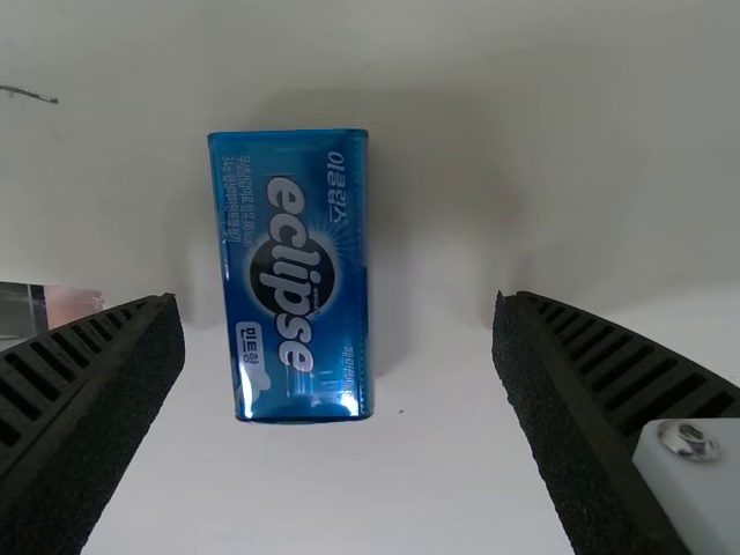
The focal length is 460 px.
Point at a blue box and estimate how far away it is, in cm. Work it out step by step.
Pixel: (289, 187)
Edges: (287, 131), (296, 422)
Size in the image = sqrt((296 - 287)^2 + (422 - 131)^2) = 291 px
Real size: about 7.4 cm
Depth = focal length * real size / size in the image = 460 * 7.4 / 291 = 11.7 cm
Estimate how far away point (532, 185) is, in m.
0.130
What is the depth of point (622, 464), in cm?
6.2
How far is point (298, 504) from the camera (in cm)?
15.3
